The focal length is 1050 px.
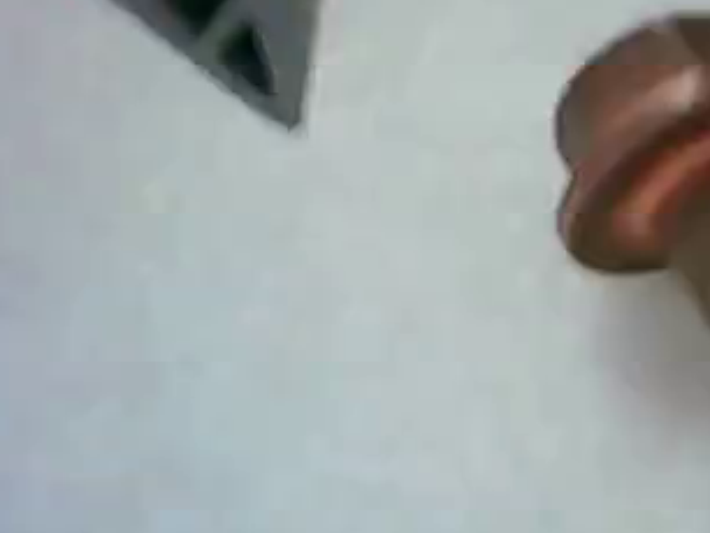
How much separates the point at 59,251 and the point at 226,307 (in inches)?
1.07

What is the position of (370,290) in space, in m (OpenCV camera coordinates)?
(0.002, 0.004, 0.166)

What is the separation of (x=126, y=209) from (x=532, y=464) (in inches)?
3.17

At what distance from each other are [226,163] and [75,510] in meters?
0.080

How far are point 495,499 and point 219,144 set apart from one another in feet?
0.264

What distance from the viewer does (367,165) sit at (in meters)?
0.155

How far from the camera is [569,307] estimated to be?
16.4 cm

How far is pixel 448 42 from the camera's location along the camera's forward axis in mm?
144

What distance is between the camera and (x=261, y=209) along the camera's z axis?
6.34 inches

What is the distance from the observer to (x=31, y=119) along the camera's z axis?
158 millimetres

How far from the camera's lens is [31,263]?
171 millimetres

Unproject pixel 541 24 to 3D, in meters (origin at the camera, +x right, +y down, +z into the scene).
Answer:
(0.025, -0.033, 0.142)

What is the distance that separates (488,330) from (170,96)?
0.199ft

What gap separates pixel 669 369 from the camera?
0.553 feet

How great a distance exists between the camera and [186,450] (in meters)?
0.188

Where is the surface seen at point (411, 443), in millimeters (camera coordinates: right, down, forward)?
(10, 31, 182)

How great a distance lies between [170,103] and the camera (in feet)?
0.505

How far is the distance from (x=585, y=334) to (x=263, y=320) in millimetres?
52
